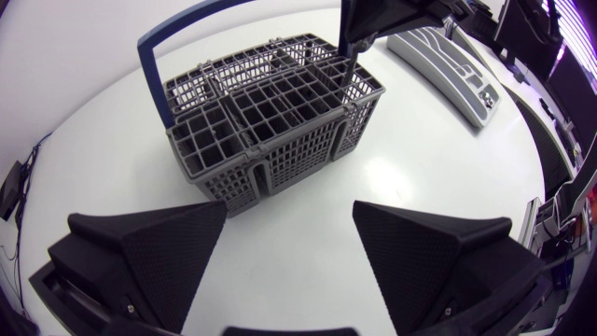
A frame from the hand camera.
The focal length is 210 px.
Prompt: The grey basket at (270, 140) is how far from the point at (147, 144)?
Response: The estimated distance from the grey basket at (270, 140) to the point at (147, 144) is 0.268 metres.

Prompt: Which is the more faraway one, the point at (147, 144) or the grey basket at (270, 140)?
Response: In this photo, of the point at (147, 144) and the grey basket at (270, 140), the more distant one is the point at (147, 144).

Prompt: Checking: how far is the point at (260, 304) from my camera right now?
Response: The point at (260, 304) lies at roughly 0.193 metres from the camera.

